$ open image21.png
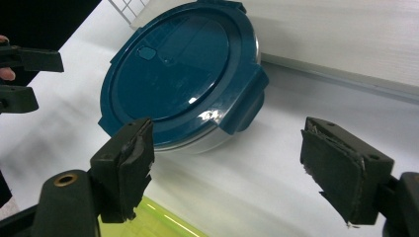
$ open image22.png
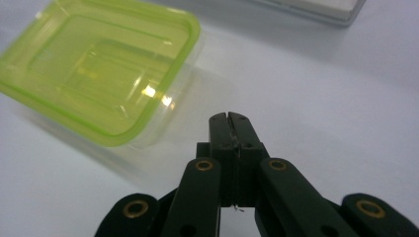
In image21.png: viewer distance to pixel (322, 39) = 19.5 cm
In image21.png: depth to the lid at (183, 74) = 16.7 cm
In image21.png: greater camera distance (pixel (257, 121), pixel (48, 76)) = pixel (48, 76)
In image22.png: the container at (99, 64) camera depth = 21.4 cm
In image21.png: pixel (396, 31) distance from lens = 17.1 cm
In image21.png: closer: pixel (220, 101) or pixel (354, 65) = pixel (220, 101)
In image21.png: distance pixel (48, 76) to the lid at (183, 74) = 37.3 cm
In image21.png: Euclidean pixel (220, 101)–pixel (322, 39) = 12.5 cm
